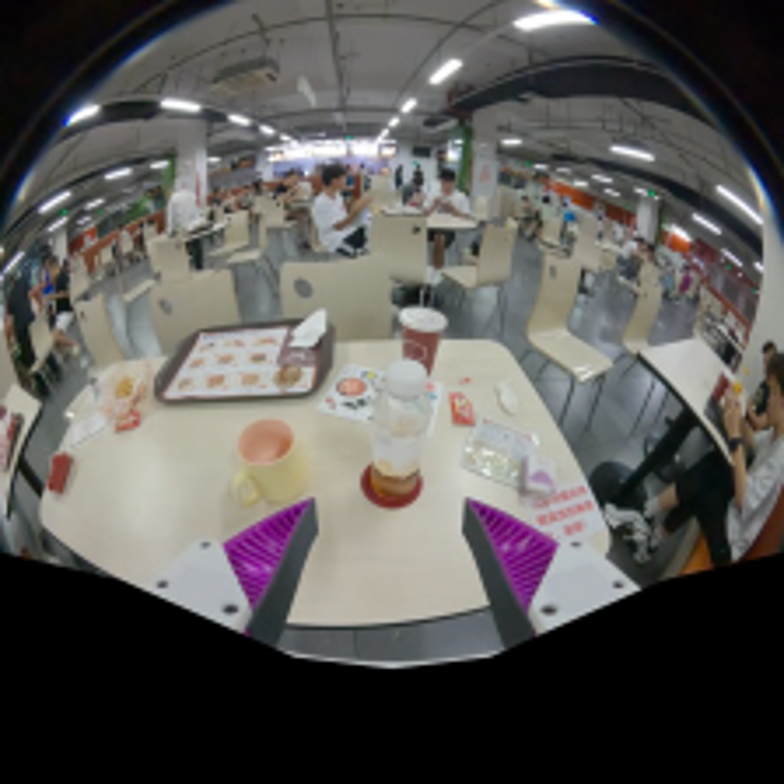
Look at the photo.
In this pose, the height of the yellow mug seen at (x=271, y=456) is 9.0 cm.
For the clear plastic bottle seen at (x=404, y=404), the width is 5.3 cm.
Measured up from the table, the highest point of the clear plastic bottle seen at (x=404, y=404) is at 21.1 cm.
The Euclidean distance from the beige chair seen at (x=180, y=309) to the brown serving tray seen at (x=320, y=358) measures 63.3 cm.
